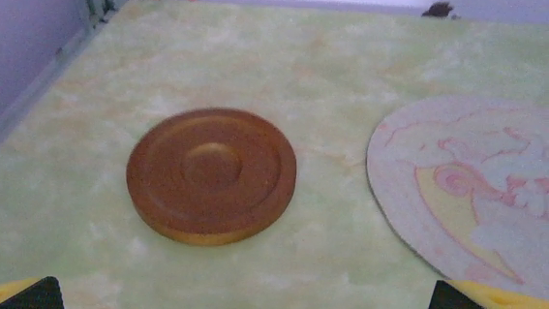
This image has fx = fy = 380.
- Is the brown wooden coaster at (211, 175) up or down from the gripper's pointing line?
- Down.
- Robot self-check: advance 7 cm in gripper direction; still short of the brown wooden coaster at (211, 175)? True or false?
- True.
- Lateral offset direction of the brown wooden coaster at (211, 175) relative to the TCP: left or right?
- left
